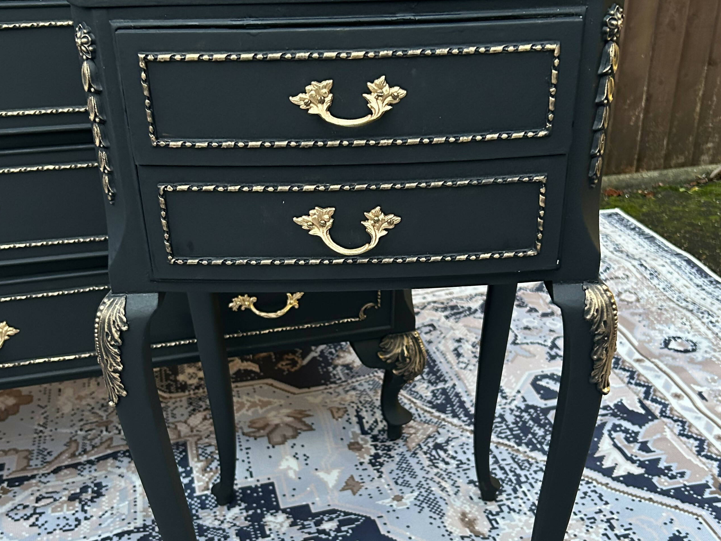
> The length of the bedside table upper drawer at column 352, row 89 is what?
Around 13.1 inches
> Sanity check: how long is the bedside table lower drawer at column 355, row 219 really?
Around 12.7 inches
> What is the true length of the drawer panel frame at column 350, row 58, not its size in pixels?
Around 11.8 inches
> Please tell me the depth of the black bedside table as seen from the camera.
Around 30.1 inches
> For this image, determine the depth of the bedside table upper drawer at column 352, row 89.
Around 28.9 inches
